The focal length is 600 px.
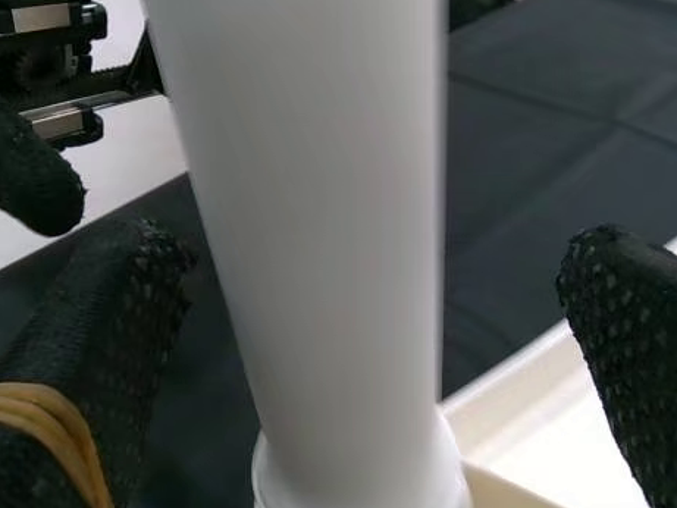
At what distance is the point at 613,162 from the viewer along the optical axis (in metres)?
0.352

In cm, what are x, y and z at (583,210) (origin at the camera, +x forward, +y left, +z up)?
(31.7, -12.9, 2.3)

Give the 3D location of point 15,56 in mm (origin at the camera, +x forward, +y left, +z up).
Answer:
(188, 107, 65)

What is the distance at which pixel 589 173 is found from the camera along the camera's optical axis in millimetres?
344

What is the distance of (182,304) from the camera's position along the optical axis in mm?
95

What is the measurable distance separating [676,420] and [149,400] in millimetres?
67

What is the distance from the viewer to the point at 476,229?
307mm

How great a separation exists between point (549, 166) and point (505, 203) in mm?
48

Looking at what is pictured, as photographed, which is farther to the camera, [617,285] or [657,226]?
[657,226]

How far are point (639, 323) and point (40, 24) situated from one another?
193 millimetres

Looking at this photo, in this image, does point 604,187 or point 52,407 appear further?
point 604,187

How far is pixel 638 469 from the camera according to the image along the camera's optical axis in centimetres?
8.1

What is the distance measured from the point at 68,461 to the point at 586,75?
1.529ft

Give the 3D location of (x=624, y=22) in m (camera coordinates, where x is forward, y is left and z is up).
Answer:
(0.523, -0.253, 0.205)

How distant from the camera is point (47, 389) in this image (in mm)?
60

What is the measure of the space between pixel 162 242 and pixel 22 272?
0.247 m

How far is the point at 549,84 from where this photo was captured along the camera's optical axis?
438 millimetres

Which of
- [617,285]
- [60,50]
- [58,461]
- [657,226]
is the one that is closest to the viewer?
[58,461]

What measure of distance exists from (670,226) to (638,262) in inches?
9.79

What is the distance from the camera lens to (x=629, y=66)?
451 millimetres

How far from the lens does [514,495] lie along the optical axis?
18.0 cm

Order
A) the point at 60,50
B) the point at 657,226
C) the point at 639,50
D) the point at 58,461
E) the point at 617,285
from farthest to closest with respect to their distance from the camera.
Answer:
the point at 639,50 → the point at 657,226 → the point at 60,50 → the point at 617,285 → the point at 58,461

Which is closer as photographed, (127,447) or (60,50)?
(127,447)
